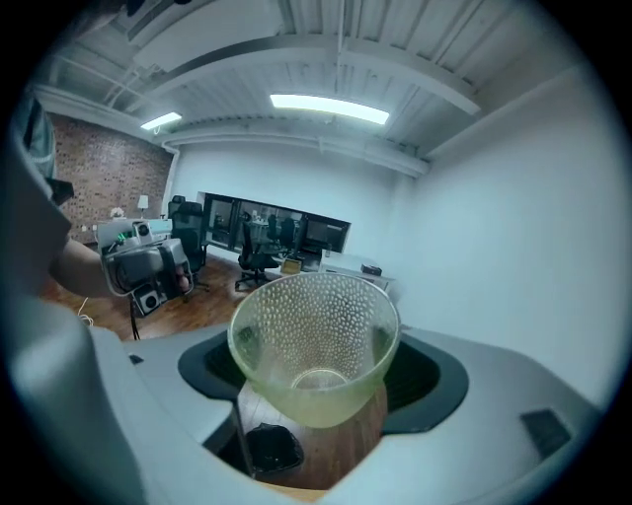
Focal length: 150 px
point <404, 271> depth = 5.8 feet.
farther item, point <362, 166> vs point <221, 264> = Point <221, 264>.
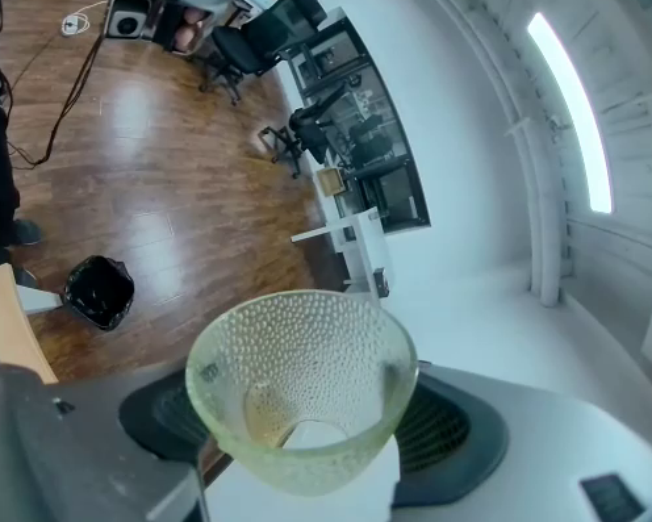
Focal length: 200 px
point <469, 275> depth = 6.4 feet.
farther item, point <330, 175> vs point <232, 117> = Point <330, 175>.
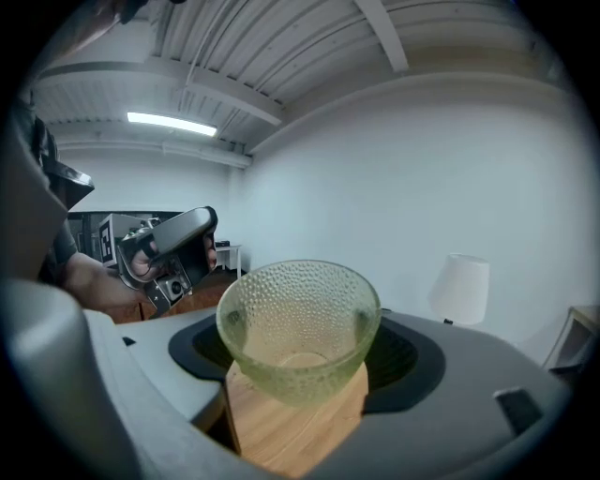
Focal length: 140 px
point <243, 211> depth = 8.1 feet.
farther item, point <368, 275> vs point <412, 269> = Point <368, 275>.
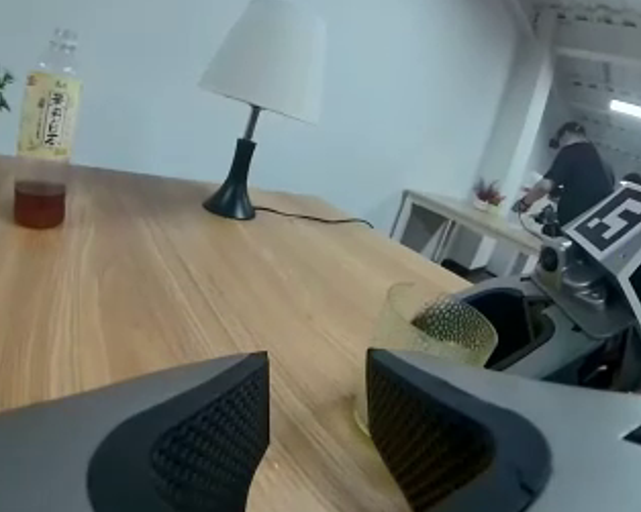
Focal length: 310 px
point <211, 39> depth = 2.7 feet.
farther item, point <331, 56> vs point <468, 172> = Point <468, 172>.
